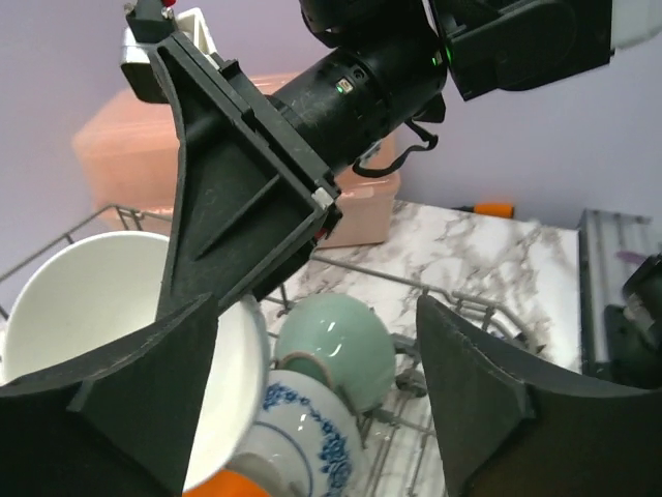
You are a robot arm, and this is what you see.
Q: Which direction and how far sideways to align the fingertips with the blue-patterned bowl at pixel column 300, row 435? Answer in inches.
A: left 0.7
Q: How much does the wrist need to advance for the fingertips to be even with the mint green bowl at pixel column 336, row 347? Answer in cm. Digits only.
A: 7.5
